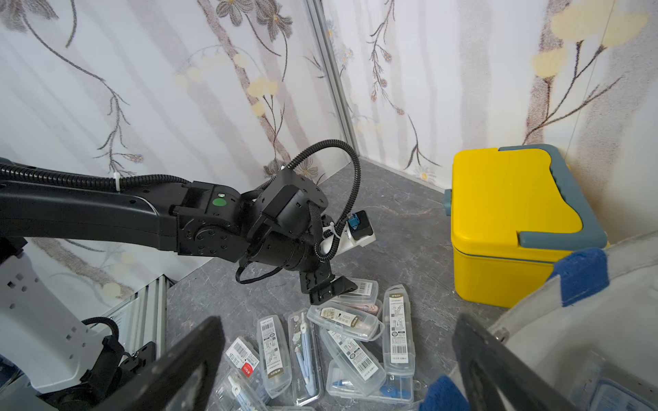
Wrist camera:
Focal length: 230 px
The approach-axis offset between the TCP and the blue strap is 6.6 cm.
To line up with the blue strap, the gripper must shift right.
